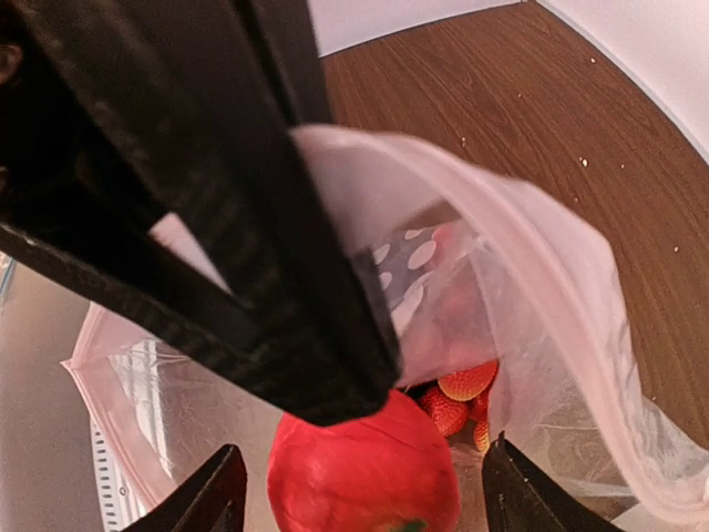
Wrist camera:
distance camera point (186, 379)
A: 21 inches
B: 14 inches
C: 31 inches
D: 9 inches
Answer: B
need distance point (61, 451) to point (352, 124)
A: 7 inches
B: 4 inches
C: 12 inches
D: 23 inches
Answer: D
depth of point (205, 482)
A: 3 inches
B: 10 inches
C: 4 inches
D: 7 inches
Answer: A
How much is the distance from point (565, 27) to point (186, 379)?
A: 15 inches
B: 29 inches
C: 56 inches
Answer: B
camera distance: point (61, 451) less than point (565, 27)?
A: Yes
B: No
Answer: A
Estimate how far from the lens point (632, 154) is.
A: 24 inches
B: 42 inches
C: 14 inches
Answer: C
